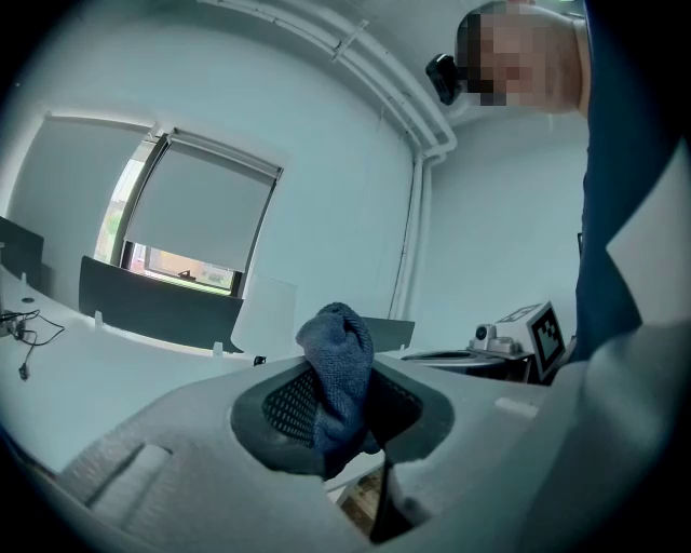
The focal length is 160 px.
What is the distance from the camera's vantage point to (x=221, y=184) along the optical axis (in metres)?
0.709

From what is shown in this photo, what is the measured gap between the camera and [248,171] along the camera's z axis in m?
0.784

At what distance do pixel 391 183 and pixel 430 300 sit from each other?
3.392 feet

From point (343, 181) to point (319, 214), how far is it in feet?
0.992

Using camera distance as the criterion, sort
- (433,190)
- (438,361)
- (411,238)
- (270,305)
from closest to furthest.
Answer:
1. (438,361)
2. (270,305)
3. (411,238)
4. (433,190)

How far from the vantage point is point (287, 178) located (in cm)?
74.0

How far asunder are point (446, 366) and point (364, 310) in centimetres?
100.0

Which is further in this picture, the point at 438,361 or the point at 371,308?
the point at 371,308

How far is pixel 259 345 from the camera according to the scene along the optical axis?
32.8 cm

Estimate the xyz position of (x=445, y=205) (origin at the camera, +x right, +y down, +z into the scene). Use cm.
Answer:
(94.3, -65.3, 133.5)

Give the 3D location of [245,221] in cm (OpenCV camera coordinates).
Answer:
(-56.1, -29.6, 80.8)

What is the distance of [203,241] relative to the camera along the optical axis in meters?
0.686

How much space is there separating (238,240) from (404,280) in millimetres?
1165

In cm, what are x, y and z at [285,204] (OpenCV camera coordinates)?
(-29.9, -35.0, 74.9)

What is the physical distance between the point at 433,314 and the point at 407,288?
1.017ft

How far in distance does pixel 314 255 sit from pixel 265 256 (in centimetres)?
26.2

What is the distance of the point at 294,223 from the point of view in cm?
78.4

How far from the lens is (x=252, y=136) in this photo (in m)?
0.614

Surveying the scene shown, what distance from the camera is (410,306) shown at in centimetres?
125.9

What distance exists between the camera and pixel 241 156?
71.7 centimetres

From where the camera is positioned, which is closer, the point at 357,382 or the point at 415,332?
the point at 357,382

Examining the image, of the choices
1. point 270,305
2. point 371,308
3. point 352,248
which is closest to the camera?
point 270,305
